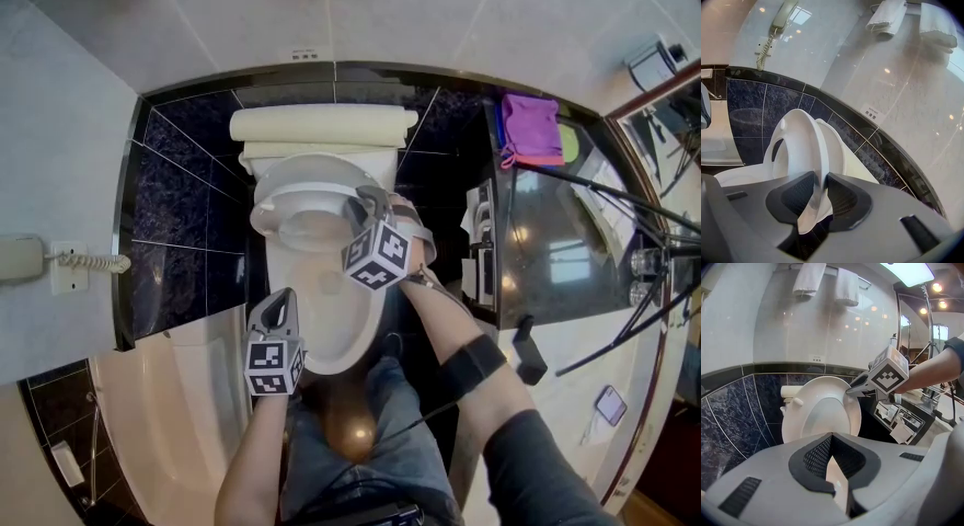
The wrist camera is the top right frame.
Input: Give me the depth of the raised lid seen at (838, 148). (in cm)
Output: about 16.8 cm
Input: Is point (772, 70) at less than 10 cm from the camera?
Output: no
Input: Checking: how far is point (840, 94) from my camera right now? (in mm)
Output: about 395 mm
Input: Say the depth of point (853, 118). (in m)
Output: about 0.347 m
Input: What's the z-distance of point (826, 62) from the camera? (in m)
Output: about 0.414 m
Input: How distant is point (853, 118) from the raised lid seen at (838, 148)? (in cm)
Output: about 22.1 cm
